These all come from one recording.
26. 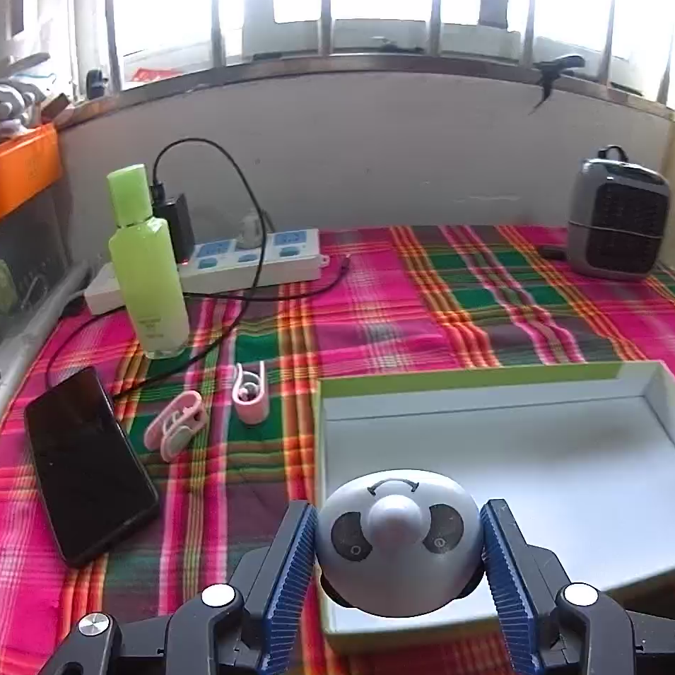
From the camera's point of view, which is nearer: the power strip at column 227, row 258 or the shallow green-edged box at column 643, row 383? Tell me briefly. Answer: The shallow green-edged box, it seems.
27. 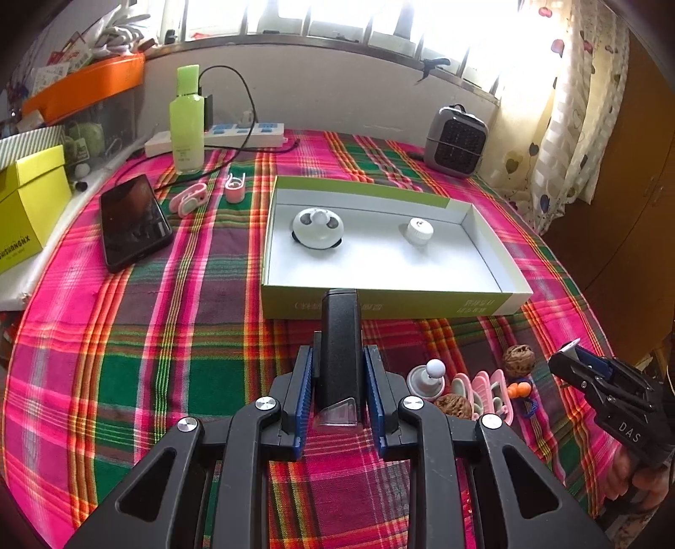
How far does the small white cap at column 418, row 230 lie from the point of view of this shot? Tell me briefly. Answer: 24.7 cm from the camera.
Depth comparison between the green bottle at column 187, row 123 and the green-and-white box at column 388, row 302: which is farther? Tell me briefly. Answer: I think the green bottle.
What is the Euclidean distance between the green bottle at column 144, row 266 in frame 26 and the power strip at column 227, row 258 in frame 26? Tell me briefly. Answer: Somewhere around 13.3 cm.
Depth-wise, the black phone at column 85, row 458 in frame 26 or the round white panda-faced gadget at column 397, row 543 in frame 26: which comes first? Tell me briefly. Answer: The round white panda-faced gadget is closest.
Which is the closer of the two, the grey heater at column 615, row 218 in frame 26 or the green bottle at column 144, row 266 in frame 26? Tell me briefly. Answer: Closer: the green bottle
